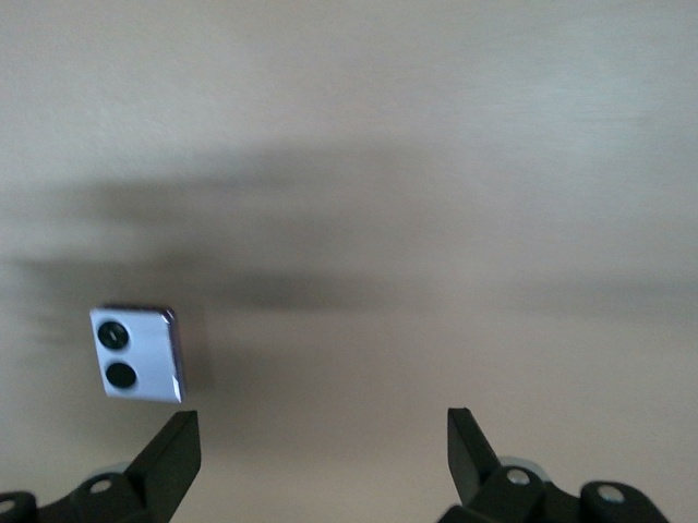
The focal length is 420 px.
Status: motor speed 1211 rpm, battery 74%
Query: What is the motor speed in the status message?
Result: 1211 rpm
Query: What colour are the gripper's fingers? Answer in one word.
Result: Black
Query: Guess how far the phone at [135, 354] is from the lens. (in cm) A rough figure will do.
Result: 37
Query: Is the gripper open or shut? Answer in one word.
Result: Open
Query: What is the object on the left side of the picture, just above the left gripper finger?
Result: a pale lavender block with dark circles, like a phone
